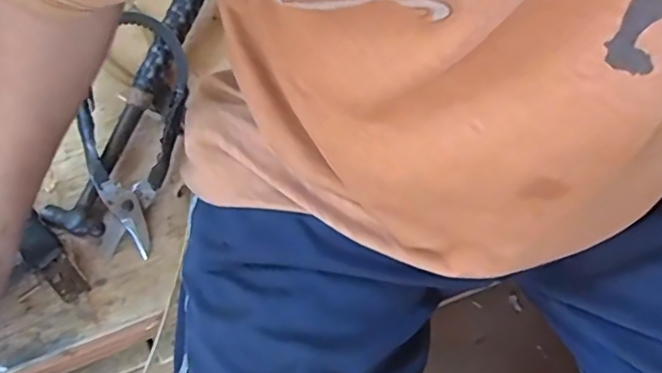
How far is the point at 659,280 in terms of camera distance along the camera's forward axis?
1.208 feet

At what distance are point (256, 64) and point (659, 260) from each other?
26.4 centimetres

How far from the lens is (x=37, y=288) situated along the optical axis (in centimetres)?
45.4

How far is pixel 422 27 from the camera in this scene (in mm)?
247

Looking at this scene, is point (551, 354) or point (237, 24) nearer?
point (237, 24)

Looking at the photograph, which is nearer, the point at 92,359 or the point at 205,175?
the point at 205,175

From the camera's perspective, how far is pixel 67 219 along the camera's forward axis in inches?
18.62

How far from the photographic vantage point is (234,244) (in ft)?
1.220

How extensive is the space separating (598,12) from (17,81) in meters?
0.300

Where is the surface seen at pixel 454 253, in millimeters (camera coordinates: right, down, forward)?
(70, 39, 353)

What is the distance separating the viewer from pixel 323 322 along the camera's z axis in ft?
1.218

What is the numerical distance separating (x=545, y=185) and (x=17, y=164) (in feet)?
1.002

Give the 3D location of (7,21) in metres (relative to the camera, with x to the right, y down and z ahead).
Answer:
(-0.179, -0.091, 0.313)

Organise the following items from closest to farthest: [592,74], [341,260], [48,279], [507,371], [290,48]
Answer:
[592,74]
[290,48]
[341,260]
[48,279]
[507,371]

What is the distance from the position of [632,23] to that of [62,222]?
1.392ft

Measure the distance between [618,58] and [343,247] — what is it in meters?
0.197

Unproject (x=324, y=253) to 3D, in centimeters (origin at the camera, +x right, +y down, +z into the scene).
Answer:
(-0.5, 4.2, 37.0)

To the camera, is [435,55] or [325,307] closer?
[435,55]

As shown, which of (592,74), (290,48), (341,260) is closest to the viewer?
(592,74)

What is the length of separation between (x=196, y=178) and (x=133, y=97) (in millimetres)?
167

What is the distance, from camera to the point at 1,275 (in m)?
0.379

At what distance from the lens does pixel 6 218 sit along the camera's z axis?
0.364m

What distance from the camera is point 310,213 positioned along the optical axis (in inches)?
14.40
